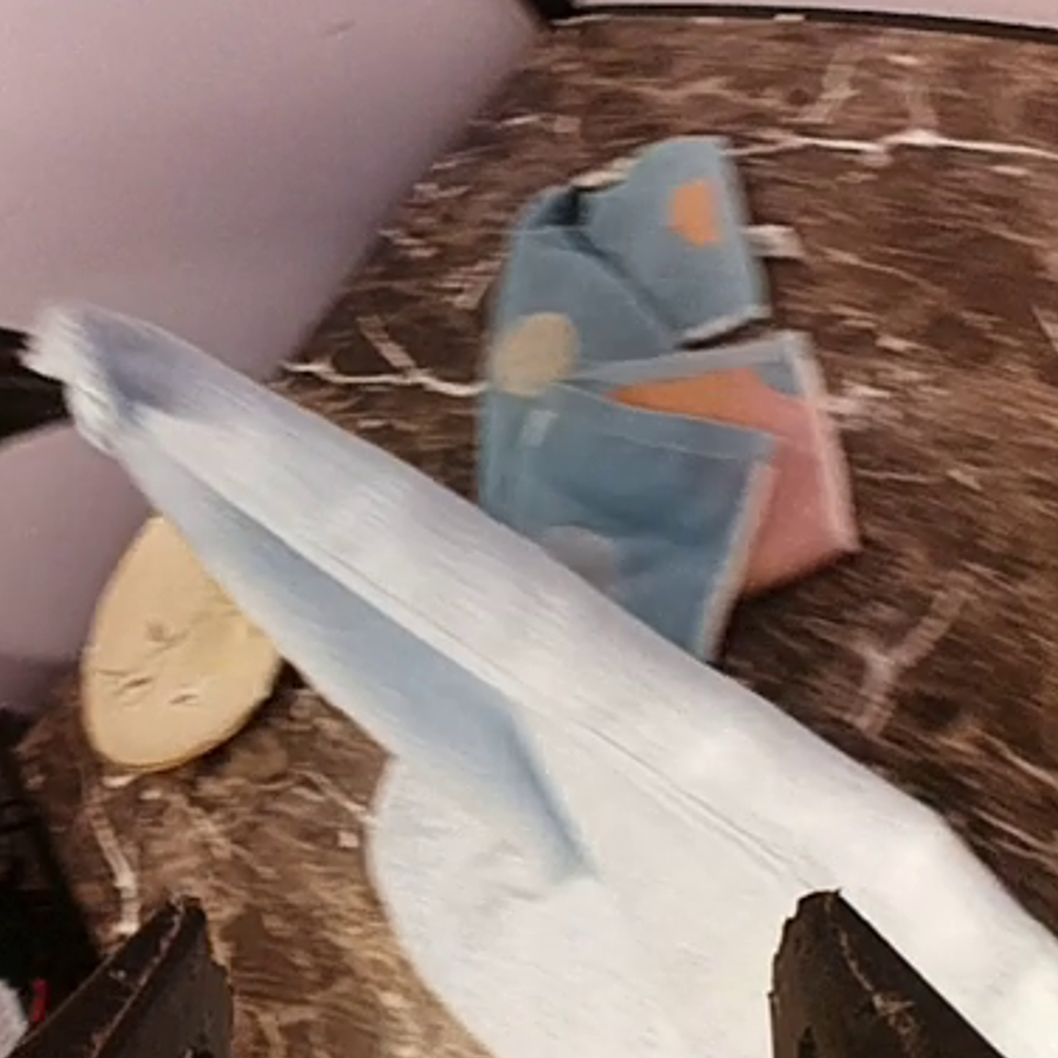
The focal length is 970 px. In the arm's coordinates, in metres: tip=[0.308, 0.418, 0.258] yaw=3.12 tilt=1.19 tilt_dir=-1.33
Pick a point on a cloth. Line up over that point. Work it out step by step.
Cloth: at (682, 474)
Spot straight below the gripper: (918, 1014)
Error right in the image ≈ -0.052 m
Error up in the image ≈ 0.223 m
Image right, in the arm's axes = (cos(yaw), sin(yaw)) = (cos(3.12), sin(3.12)) = (-1.000, 0.022)
Image up, in the arm's axes = (-sin(yaw), cos(yaw)) = (-0.022, -1.000)
Move = error right · image right + error up · image up = -0.052 · (-1.000, 0.022) + 0.223 · (-0.022, -1.000) = (0.047, -0.224) m
Target = tip + move = (0.308, 0.418) + (0.047, -0.224) = (0.355, 0.194) m
Length of the move = √(0.047² + (-0.224)²) = 0.229 m
Lined up already (within 0.02 m)? 0.229 ≥ 0.02, so no
